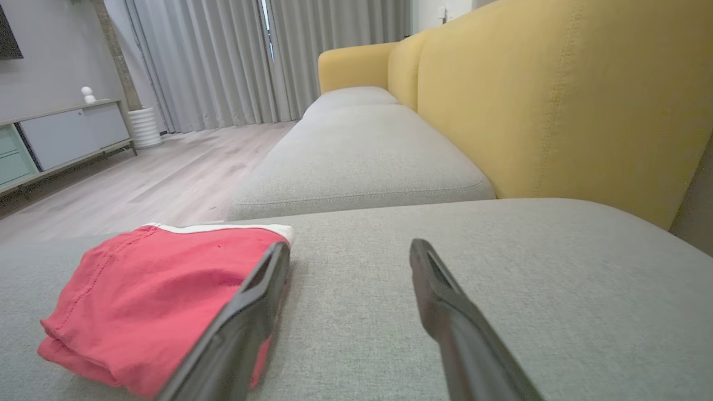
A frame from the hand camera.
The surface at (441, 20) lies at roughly 2083 mm from the camera.
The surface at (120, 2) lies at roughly 2964 mm from the camera.
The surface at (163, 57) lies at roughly 3280 mm from the camera.
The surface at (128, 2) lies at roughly 3043 mm from the camera.
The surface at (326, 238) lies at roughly 351 mm from the camera.
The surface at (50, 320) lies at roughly 192 mm from the camera.
